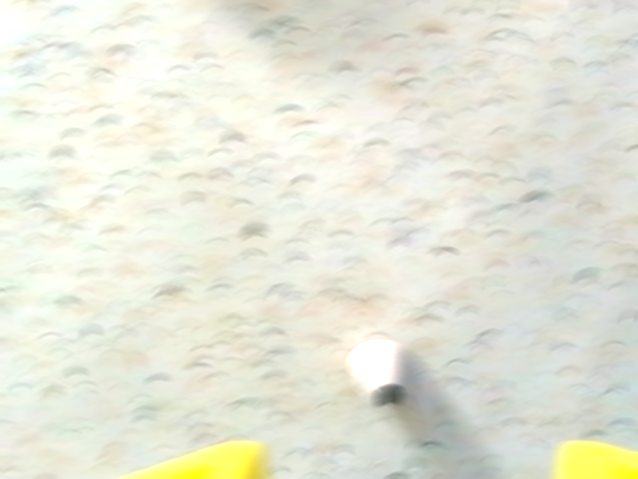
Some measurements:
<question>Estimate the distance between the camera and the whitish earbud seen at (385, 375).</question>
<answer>The whitish earbud seen at (385, 375) appears at a camera distance of 0.15 meters.</answer>
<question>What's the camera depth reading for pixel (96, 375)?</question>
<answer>From the lens, pixel (96, 375) is about 0.16 meters away.</answer>
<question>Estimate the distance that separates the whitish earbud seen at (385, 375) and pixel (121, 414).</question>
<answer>Straight-line distance, the whitish earbud seen at (385, 375) to pixel (121, 414): 0.06 meters.</answer>
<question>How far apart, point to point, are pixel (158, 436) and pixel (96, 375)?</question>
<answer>Pixel (96, 375) lies at a distance from pixel (158, 436) of about 0.02 meters.</answer>
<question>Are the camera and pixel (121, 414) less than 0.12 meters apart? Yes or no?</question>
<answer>No</answer>
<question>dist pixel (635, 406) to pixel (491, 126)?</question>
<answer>Pixel (635, 406) and pixel (491, 126) sit about 0.09 meters from each other.</answer>
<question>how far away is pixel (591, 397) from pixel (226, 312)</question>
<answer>The real-world distance between pixel (226, 312) and pixel (591, 397) is approximately 0.10 meters.</answer>
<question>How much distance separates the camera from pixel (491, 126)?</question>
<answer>From the lens, pixel (491, 126) is about 0.17 meters away.</answer>
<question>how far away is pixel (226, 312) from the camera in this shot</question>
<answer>Pixel (226, 312) is at a depth of 0.16 meters.</answer>
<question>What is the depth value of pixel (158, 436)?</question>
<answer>From where the picture was taken, pixel (158, 436) is about 0.16 meters away.</answer>
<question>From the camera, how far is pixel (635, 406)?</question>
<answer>From the viewpoint of this photo, pixel (635, 406) is 0.18 meters away.</answer>
